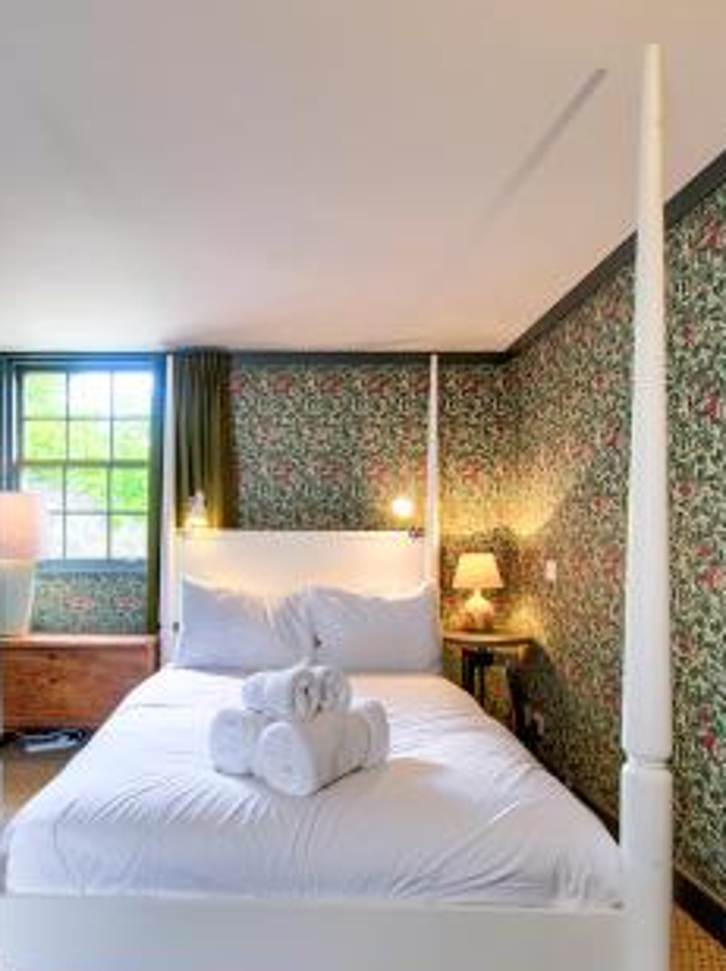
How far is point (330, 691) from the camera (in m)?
1.94
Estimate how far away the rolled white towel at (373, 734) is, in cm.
192.8
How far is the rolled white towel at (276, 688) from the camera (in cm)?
191.9
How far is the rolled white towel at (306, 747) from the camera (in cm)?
175.1
